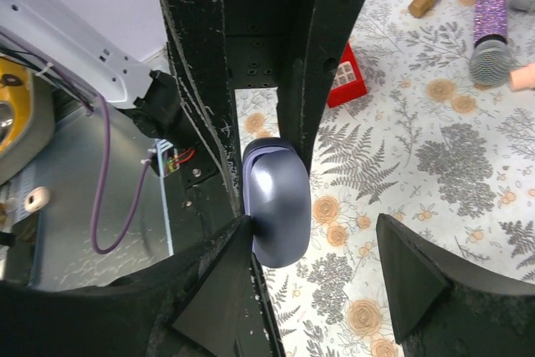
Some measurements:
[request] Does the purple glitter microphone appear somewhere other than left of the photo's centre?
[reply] yes
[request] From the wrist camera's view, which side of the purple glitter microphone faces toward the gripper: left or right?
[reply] left
